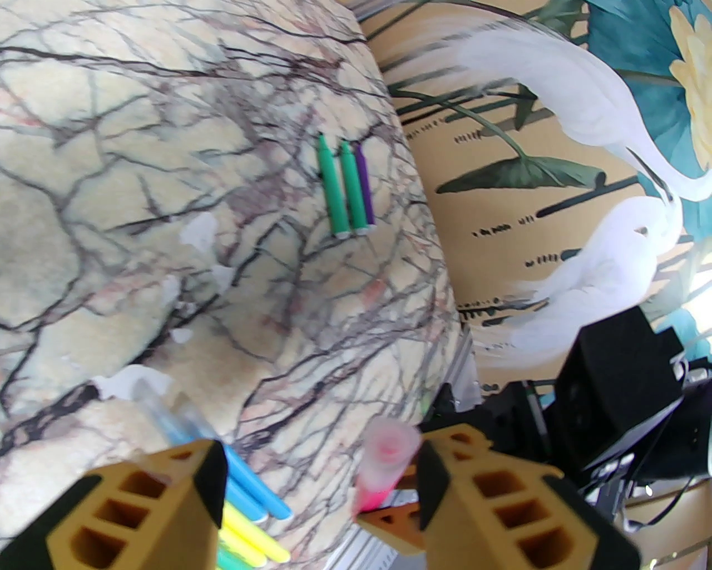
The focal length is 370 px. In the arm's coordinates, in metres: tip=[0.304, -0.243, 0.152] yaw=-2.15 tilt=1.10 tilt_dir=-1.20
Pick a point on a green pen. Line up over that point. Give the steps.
Green pen: pixel (332, 188)
Spot straight below the gripper: (114, 408)
Gap right in the image ≈ 0.194 m
Gap up in the image ≈ 0.225 m
Image right, in the arm's axes = (cos(yaw), sin(yaw)) = (cos(-2.15), sin(-2.15)) = (-0.547, -0.837)
Image up, in the arm's axes = (-sin(yaw), cos(yaw)) = (0.837, -0.547)
Move = gap right × image right + gap up × image up = 0.194 × (-0.547, -0.837) + 0.225 × (0.837, -0.547) = (0.082, -0.285) m
Goal = tip + move = (0.304, -0.243) + (0.082, -0.285) = (0.386, -0.528) m
Distance to move = √(0.082² + (-0.285)²) = 0.297 m
Lined up already (within 0.02 m)? 0.297 ≥ 0.02, so no
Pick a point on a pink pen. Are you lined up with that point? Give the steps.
Pink pen: pixel (391, 444)
Spot straight below the gripper: (114, 408)
Gap right in the image ≈ 0.020 m
Gap up in the image ≈ -0.001 m
Image right, in the arm's axes = (cos(yaw), sin(yaw)) = (cos(-2.15), sin(-2.15)) = (-0.547, -0.837)
Image up, in the arm's axes = (-sin(yaw), cos(yaw)) = (0.837, -0.547)
Move = gap right × image right + gap up × image up = 0.020 × (-0.547, -0.837) + (-0.001) × (0.837, -0.547) = (-0.012, -0.016) m
Goal = tip + move = (0.304, -0.243) + (-0.012, -0.016) = (0.292, -0.259) m
Distance to move = √((-0.012)² + (-0.016)²) = 0.02000 m
Lined up (within 0.02 m)? 0.02000 ≥ 0.02, so no
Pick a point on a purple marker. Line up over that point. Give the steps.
Purple marker: pixel (357, 153)
Spot straight below the gripper: (114, 408)
Gap right in the image ≈ 0.251 m
Gap up in the image ≈ 0.309 m
Image right, in the arm's axes = (cos(yaw), sin(yaw)) = (cos(-2.15), sin(-2.15)) = (-0.547, -0.837)
Image up, in the arm's axes = (-sin(yaw), cos(yaw)) = (0.837, -0.547)
Move = gap right × image right + gap up × image up = 0.251 × (-0.547, -0.837) + 0.309 × (0.837, -0.547) = (0.121, -0.379) m
Goal = tip + move = (0.304, -0.243) + (0.121, -0.379) = (0.425, -0.622) m
Distance to move = √(0.121² + (-0.379)²) = 0.398 m
Lined up already (within 0.02 m)? 0.398 ≥ 0.02, so no
